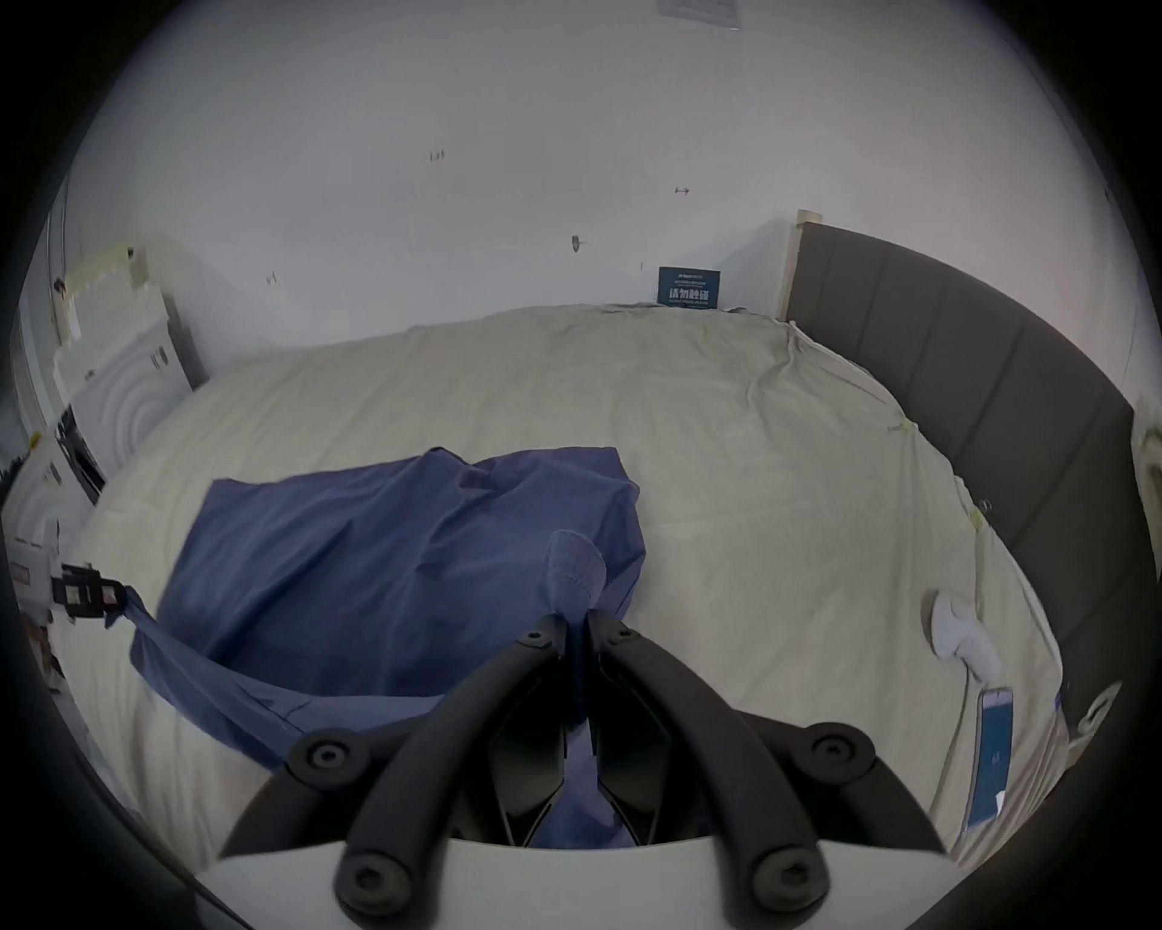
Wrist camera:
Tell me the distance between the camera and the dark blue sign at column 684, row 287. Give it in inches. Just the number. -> 33.1
